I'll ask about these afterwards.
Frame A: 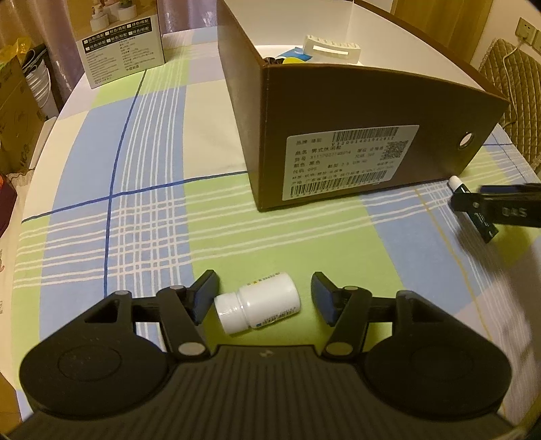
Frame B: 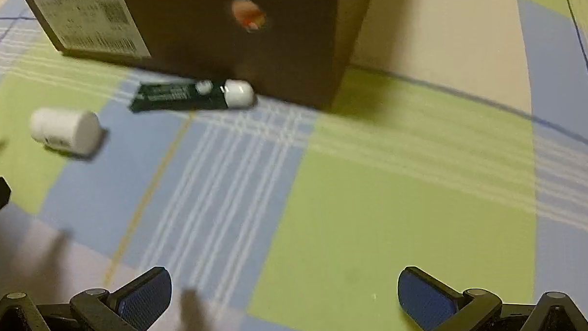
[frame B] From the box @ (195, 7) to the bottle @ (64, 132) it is 10.6 cm.
